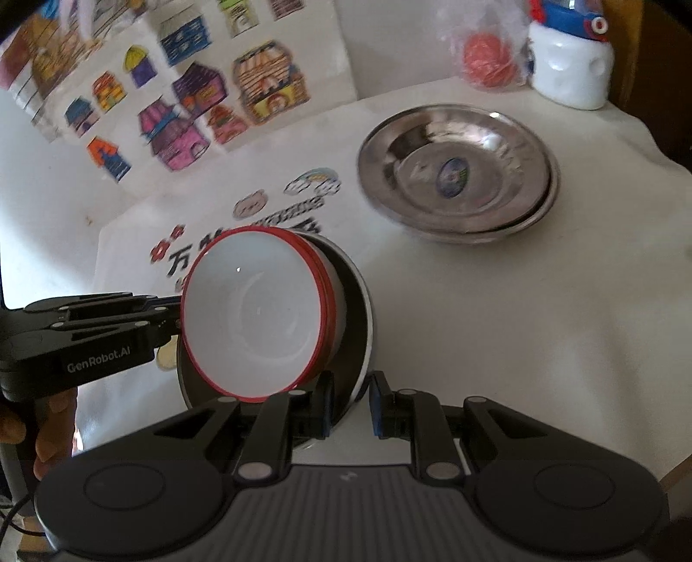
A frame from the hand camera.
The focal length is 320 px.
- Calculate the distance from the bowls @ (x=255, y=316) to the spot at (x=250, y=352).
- That's roughly 17 millimeters.
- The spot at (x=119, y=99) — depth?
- Close to 254 millimeters.
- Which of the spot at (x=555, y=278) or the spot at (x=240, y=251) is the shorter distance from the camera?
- The spot at (x=240, y=251), I think.
